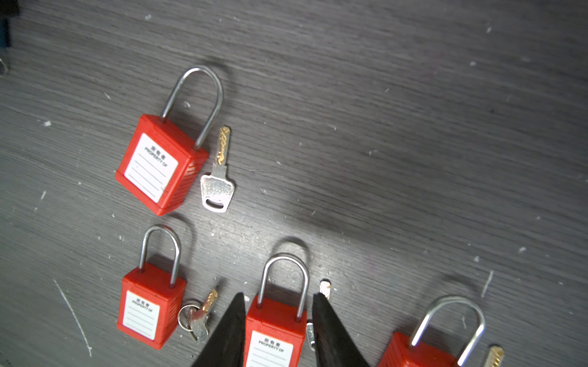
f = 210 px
**Work out how much the end effector should move sideways and vertically to point at the silver key located at x=217, y=187. Answer in meters. Return JSON. Count right and up as positive.**
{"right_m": -0.042, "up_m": 0.024}

**How far is the red padlock located at x=164, y=159 displaced vertically from the end effector's aim, in the end effector frame in meters? Return JSON. Use signs: + is up.**
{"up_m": 0.046}

**How much left-right adjustment before the fingers are lined up with the red padlock located at x=164, y=159 in meters? Return JSON. Positive means right.**
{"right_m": -0.067}

